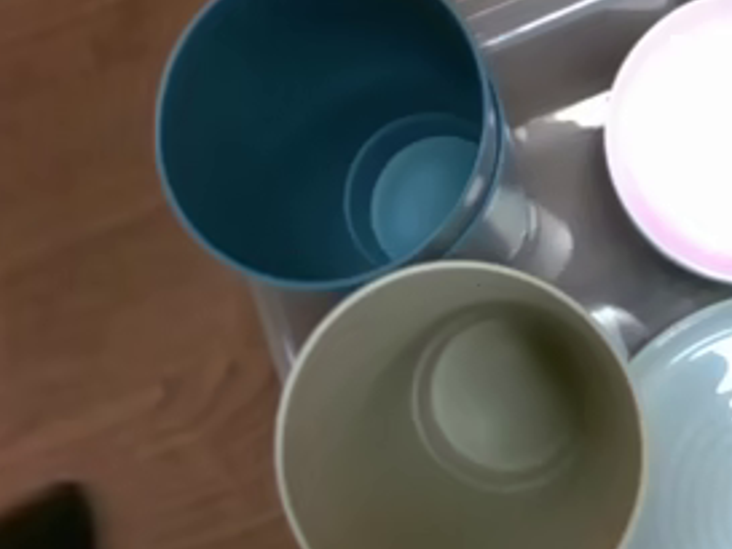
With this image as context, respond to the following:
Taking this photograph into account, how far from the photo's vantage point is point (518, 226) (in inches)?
15.70

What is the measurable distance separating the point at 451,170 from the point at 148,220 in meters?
0.178

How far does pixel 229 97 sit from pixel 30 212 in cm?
26.8

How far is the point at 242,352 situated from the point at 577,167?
7.53 inches

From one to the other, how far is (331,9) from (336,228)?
0.107 meters

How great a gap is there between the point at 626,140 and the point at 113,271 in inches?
10.95

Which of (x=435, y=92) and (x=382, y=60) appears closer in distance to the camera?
(x=382, y=60)

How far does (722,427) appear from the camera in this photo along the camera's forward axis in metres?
0.368

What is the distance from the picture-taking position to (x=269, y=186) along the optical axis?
301 mm

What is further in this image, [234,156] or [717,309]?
[717,309]

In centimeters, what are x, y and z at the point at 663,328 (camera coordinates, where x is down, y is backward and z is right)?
(2.5, -39.2, 13.8)

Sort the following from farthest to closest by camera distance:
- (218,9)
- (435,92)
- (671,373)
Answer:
(671,373), (435,92), (218,9)

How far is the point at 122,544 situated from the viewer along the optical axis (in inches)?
18.37

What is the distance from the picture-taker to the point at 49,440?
0.484m

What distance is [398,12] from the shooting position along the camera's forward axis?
26.8cm

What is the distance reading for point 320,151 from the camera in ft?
1.108

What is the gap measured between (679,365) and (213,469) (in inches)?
9.23

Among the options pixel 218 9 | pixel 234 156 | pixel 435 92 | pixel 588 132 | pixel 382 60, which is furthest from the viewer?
pixel 588 132

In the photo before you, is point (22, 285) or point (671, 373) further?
point (22, 285)

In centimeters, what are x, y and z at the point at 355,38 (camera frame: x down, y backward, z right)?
(-7.8, -28.9, -0.3)

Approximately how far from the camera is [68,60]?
1.644 ft

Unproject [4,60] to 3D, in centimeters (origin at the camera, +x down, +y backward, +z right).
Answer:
(-12.0, -51.3, -19.8)

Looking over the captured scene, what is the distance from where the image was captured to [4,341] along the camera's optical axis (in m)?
0.497
